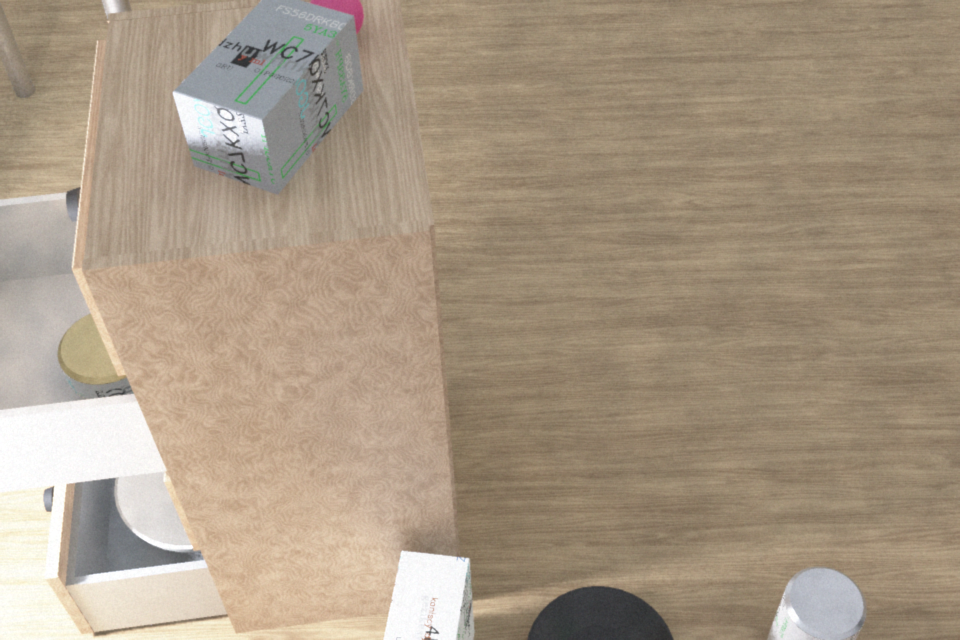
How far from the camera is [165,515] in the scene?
1279 millimetres

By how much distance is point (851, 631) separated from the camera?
3.549ft

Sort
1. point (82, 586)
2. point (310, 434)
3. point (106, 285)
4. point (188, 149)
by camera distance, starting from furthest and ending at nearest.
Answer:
point (82, 586), point (310, 434), point (188, 149), point (106, 285)

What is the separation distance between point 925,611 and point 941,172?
654 millimetres

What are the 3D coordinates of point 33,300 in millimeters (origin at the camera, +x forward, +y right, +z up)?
(1126, -419, 18)

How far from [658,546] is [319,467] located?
0.43 metres

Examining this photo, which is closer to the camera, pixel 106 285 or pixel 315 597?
pixel 106 285

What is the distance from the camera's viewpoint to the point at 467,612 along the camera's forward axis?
111.4 cm

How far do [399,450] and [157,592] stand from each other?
1.095 feet

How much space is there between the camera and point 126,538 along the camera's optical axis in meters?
1.27

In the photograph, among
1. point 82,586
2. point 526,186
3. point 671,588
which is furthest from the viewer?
point 526,186

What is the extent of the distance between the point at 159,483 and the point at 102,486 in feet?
0.19

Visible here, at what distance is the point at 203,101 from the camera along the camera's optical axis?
787mm

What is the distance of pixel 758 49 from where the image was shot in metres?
1.78

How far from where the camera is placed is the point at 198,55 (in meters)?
0.93

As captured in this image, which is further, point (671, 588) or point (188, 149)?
point (671, 588)

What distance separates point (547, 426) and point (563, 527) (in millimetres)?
131

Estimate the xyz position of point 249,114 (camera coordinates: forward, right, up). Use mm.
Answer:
(776, -149, 133)

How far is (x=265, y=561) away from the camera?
43.66 inches

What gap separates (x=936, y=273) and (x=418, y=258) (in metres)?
0.91

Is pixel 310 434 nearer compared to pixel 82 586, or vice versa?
pixel 310 434

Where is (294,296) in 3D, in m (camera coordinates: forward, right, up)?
(0.833, -0.129, 0.016)

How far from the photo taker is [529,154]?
1648 mm
